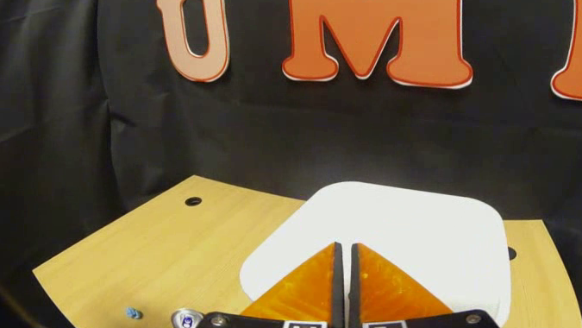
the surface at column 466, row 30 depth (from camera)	31.9 centimetres
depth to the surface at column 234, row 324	7.5 centimetres
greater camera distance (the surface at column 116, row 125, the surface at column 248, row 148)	the surface at column 116, row 125
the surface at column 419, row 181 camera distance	51.5 centimetres
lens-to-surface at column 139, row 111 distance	79.8 centimetres
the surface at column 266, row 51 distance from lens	50.9 centimetres
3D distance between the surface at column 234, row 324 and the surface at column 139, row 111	89.3 centimetres
